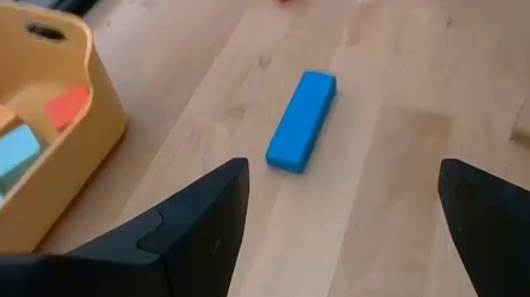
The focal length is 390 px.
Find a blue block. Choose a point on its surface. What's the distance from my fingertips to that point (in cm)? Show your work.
Where the fingertips would meet: at (344, 183), depth ≈ 11.0 cm
Blue block: at (289, 148), depth ≈ 24.8 cm
Forward = object depth - fingertip depth = 24.8 - 11.0 = 13.8 cm
Right of the fingertips ≈ -2.2 cm
Down from the fingertips ≈ 0.2 cm
Straight-line distance = √(forward² + right² + down²) = √(13.8² + (-2.2)² + 0.2²) = 14.0 cm
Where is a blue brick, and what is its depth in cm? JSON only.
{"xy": [11, 154], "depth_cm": 24.4}
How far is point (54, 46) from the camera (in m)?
0.273
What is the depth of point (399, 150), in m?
0.255
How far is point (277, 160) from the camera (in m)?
0.246
